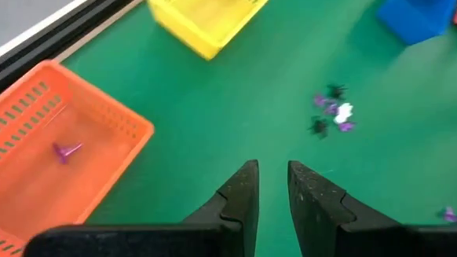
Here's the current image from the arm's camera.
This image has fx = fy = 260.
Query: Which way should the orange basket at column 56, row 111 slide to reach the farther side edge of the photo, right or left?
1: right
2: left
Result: 1
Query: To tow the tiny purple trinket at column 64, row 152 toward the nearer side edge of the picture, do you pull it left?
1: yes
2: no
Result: 1
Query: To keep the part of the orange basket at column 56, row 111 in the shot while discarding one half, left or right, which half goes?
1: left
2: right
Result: 2
